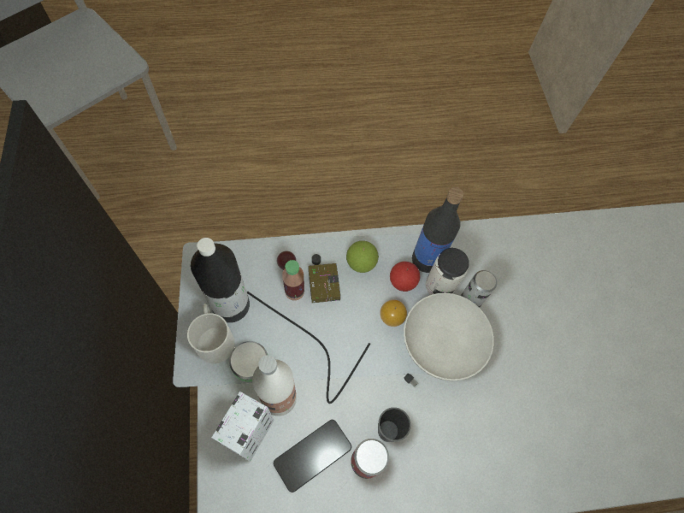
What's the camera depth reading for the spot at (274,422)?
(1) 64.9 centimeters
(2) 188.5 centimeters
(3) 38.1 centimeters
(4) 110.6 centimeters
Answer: (4)
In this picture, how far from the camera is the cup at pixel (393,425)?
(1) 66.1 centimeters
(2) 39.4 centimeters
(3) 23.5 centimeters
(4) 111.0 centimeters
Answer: (4)
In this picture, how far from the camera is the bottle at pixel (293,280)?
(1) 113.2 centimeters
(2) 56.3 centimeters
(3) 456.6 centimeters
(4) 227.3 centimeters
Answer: (1)
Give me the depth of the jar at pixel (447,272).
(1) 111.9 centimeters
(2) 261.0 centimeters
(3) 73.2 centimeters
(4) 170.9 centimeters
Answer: (1)
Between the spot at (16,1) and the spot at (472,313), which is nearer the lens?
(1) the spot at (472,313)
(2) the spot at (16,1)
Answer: (1)
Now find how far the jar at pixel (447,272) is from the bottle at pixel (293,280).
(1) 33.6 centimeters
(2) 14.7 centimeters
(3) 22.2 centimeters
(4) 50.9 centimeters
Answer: (1)
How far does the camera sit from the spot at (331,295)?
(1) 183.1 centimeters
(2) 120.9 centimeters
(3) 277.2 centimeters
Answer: (2)
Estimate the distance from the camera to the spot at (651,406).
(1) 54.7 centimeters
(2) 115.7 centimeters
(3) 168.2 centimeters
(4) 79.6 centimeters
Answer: (2)
